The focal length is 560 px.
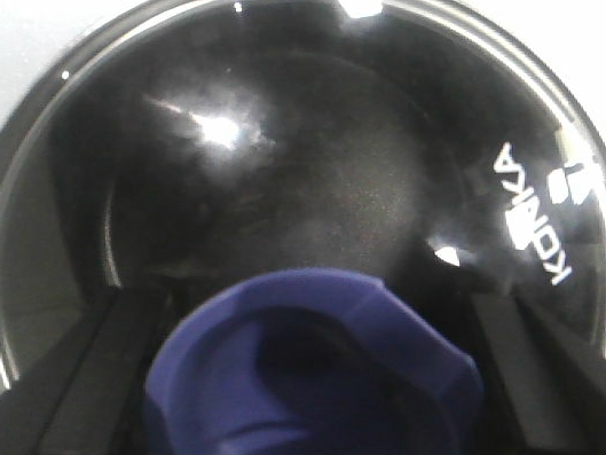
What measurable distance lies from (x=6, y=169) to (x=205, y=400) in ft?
0.298

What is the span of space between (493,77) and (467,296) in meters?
0.071

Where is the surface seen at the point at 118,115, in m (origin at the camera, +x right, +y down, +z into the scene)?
(-0.051, -0.031, 0.156)

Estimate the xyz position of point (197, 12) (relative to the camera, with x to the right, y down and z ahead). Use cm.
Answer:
(-2.8, -5.7, 14.9)

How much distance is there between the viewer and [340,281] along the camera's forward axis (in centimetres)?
9.0

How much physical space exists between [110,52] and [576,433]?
135 millimetres

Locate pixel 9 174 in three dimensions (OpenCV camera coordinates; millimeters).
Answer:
(-76, -14, 148)

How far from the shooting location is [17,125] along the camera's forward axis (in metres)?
0.147

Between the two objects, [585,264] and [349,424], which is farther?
[585,264]

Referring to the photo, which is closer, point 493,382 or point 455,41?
point 493,382

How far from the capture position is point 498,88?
0.494 feet

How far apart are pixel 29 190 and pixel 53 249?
0.017m

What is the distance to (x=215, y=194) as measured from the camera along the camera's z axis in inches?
6.40

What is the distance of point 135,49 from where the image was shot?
0.493 ft

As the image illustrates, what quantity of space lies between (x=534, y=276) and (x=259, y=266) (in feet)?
0.256

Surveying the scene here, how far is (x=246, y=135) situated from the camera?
0.162 metres

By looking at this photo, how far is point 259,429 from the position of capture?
0.317 ft

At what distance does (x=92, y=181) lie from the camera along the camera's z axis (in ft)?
0.519

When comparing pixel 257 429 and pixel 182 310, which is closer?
pixel 257 429

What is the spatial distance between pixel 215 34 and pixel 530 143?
0.303 feet

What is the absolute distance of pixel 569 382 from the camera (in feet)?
0.274
